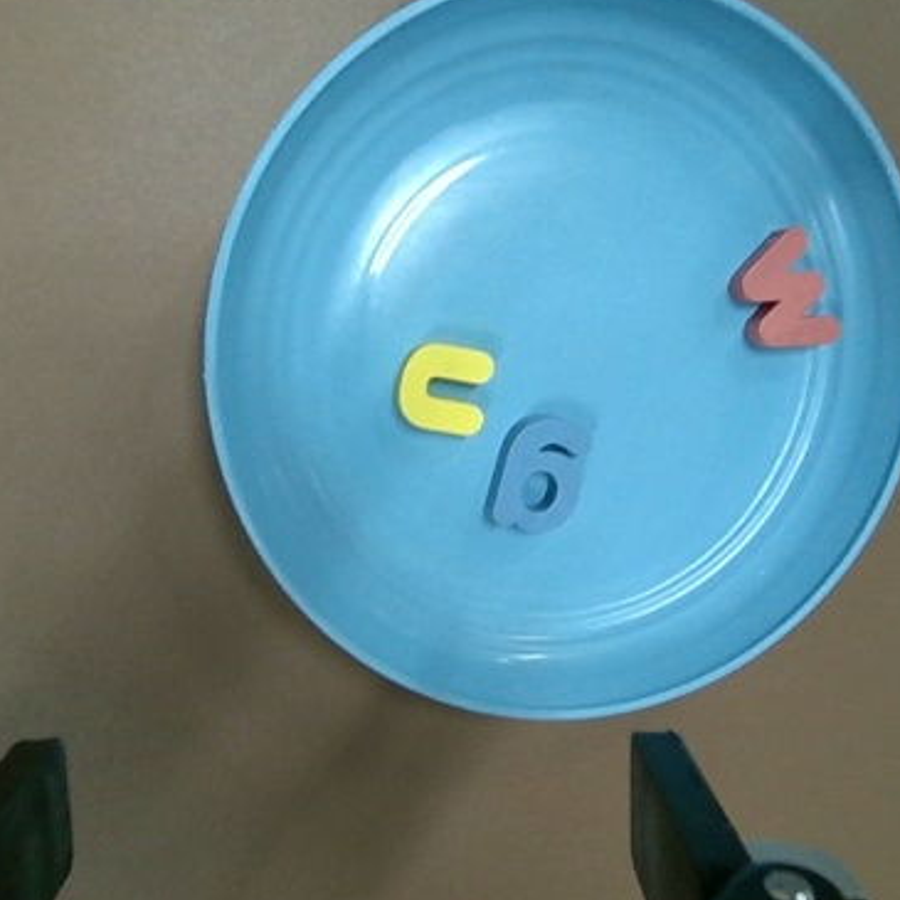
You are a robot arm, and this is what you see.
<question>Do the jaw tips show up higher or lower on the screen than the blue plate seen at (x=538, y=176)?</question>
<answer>The jaw tips are lower in the picture.</answer>
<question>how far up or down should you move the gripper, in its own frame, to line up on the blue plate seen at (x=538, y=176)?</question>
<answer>Move the gripper 10.9 centimetres up.</answer>
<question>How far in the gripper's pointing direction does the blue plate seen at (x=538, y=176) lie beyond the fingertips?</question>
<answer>10.9 centimetres or so.</answer>
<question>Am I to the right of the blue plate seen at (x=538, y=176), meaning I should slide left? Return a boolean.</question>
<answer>false</answer>
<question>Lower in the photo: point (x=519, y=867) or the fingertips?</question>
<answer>In the photo, point (x=519, y=867) appears lower than the fingertips.</answer>
